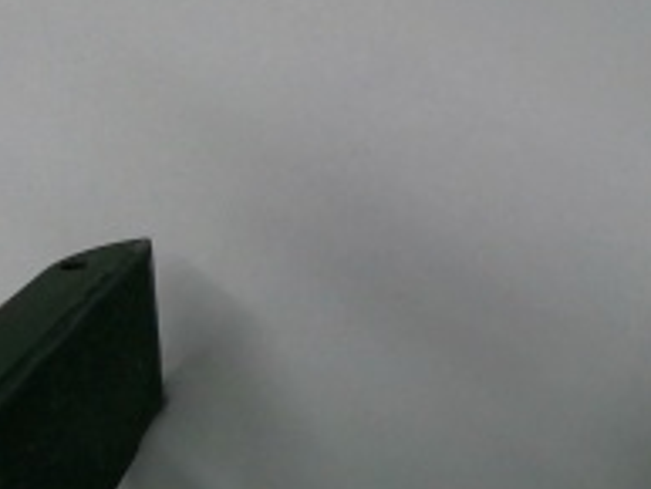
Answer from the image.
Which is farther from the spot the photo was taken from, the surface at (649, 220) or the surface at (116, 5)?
The surface at (116, 5)
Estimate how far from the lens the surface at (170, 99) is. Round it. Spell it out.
Five inches
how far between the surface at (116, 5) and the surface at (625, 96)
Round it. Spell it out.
Four inches
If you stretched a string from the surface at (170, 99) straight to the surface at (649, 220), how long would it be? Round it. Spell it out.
Three inches
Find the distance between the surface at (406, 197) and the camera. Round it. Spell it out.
Four inches
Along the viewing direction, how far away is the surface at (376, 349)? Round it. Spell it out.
Four inches
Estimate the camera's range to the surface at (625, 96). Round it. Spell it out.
Five inches
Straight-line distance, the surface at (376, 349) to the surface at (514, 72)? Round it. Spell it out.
Two inches
